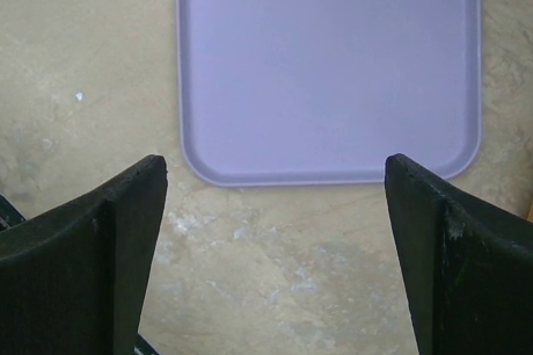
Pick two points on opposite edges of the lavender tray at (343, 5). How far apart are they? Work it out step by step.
True span ≈ 22.2 cm
Edges: (178, 8), (478, 4)
Span in the image = sqrt((478 - 178)^2 + (8 - 4)^2) = 300 px
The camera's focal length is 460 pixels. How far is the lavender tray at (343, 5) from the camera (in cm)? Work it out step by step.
Distance from the camera = focal length * true span / span in the image = 460 * 22.2 / 300 = 34.0 cm
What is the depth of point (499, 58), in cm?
34.5
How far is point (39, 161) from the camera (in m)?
0.346
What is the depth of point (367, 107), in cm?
34.3
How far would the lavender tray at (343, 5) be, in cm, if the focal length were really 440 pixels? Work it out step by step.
Distance from the camera = focal length * true span / span in the image = 440 * 22.2 / 300 = 32.6 cm
